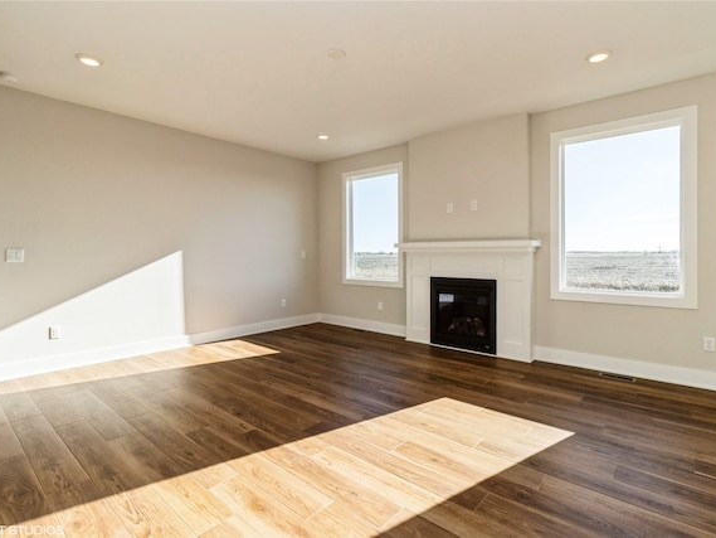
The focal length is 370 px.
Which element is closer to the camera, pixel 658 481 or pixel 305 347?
pixel 658 481

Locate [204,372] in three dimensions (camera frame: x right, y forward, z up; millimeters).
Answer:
(-1518, 3707, -1021)

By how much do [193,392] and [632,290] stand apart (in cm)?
416

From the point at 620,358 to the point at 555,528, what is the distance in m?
2.64

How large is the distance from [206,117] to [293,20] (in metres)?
2.18

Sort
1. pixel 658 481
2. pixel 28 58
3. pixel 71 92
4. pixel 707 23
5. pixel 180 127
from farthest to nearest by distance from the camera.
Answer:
1. pixel 180 127
2. pixel 71 92
3. pixel 28 58
4. pixel 707 23
5. pixel 658 481

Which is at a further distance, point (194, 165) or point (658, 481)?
point (194, 165)

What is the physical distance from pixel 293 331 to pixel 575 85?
4.51 m

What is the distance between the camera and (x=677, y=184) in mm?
3270

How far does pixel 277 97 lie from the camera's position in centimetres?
365

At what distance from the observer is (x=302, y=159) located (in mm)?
6088

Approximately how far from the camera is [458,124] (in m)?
4.38

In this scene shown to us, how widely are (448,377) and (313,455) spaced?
175 cm

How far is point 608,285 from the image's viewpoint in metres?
3.69

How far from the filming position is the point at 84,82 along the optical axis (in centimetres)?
336

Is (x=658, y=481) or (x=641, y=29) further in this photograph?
(x=641, y=29)

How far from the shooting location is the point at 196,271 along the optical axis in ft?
15.9

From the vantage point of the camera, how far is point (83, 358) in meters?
3.92

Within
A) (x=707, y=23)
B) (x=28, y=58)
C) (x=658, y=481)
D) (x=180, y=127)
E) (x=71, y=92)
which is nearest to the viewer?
(x=658, y=481)

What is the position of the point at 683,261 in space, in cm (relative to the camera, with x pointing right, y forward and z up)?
(291, 324, 7)

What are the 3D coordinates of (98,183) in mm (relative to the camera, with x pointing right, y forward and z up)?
(-2774, 4034, 917)

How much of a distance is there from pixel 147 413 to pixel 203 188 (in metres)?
3.04

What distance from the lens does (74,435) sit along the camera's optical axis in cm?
245
